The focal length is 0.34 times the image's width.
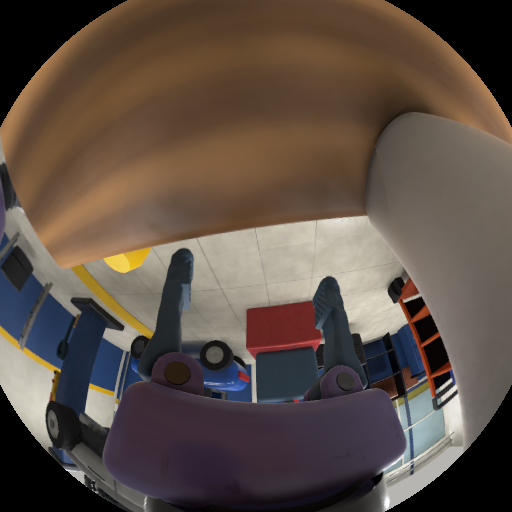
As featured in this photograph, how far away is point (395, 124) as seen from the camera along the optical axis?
1.39 inches

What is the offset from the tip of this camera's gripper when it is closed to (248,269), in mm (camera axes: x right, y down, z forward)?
(-59, 87, 1197)

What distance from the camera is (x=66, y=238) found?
0.222ft

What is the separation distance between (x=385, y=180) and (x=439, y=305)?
1.73 inches

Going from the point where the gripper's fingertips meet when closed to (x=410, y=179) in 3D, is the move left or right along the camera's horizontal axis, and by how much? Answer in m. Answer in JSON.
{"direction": "right", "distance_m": 0.044}

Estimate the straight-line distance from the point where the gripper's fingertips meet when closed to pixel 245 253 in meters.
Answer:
1.09

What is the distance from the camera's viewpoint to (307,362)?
126.9cm

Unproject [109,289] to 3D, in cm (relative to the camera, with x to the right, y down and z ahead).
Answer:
(-180.2, 41.2, 155.8)

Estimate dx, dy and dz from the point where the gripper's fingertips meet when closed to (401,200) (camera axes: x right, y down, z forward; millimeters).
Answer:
(44, -35, -96)

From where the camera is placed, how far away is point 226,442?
0.069 feet

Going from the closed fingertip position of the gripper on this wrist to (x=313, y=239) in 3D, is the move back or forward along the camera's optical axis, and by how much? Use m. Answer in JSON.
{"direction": "forward", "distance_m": 1.011}

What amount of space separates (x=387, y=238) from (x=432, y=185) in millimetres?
33

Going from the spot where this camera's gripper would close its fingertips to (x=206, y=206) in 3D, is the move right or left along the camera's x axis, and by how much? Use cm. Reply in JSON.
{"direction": "left", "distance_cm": 2.1}

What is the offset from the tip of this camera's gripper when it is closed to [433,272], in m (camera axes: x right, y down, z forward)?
(0.047, -0.013, -0.106)

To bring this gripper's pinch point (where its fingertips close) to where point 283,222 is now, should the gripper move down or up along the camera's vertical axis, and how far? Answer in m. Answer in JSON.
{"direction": "up", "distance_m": 0.032}

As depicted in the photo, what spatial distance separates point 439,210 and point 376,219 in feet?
0.12

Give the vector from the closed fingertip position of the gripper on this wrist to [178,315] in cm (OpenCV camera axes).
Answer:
(-3.8, 1.0, -6.3)

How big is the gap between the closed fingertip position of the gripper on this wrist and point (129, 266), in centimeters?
50.2

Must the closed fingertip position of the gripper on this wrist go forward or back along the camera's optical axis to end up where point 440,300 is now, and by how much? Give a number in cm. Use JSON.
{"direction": "back", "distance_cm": 10.8}

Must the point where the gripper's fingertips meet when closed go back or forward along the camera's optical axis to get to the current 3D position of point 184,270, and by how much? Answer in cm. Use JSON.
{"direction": "back", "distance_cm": 3.3}
